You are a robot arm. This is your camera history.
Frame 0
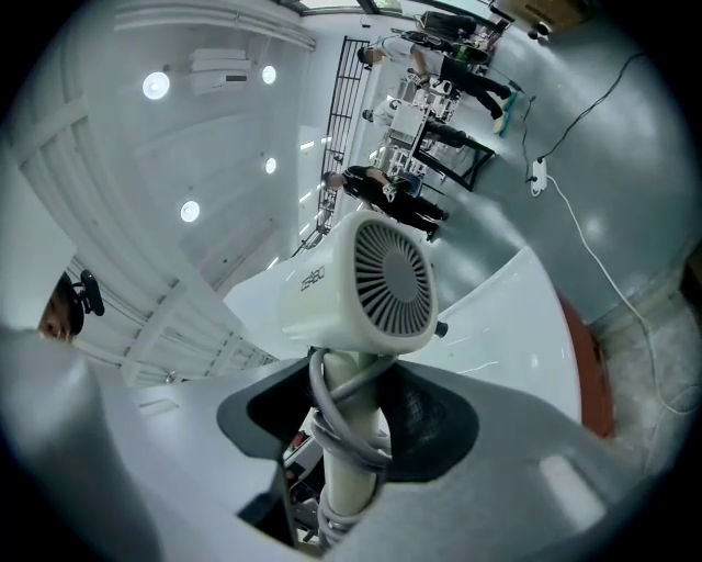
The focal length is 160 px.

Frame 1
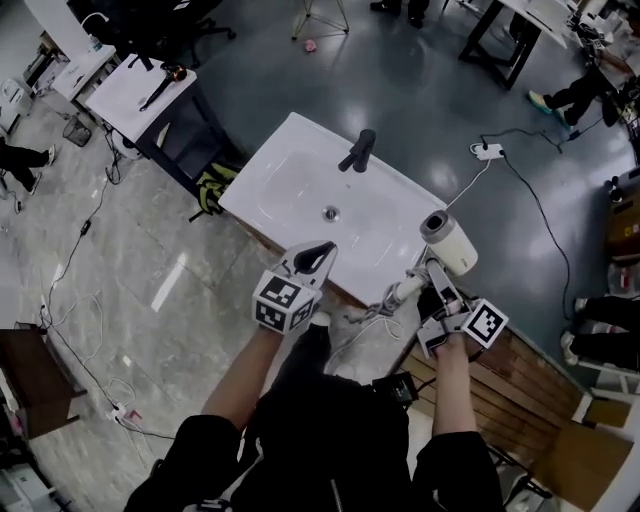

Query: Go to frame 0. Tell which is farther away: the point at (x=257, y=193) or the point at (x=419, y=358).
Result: the point at (x=257, y=193)
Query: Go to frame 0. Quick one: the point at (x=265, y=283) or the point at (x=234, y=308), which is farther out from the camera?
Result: the point at (x=265, y=283)
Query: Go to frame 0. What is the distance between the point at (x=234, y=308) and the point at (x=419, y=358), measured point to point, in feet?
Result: approx. 13.0 ft
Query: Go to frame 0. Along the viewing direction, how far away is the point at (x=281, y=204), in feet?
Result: approx. 23.1 ft
